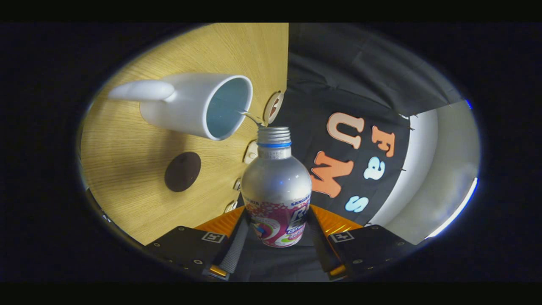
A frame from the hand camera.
Estimate the true distance between the pink printed label at (277, 223) and the surface at (252, 182).
[A] 10.4 centimeters
[B] 5.2 centimeters
[C] 7.4 centimeters
Answer:
[B] 5.2 centimeters
Estimate the true distance between the surface at (304, 87) and the surface at (282, 156).
[A] 39.8 centimeters
[B] 85.1 centimeters
Answer:
[B] 85.1 centimeters
Estimate the true distance between the surface at (366, 126) and the surface at (295, 211).
[A] 90.3 centimeters
[B] 187.9 centimeters
Answer:
[A] 90.3 centimeters
Estimate the true distance between the surface at (366, 123) and the surface at (335, 95).
[A] 20.0 centimeters
[B] 30.5 centimeters
Answer:
[B] 30.5 centimeters
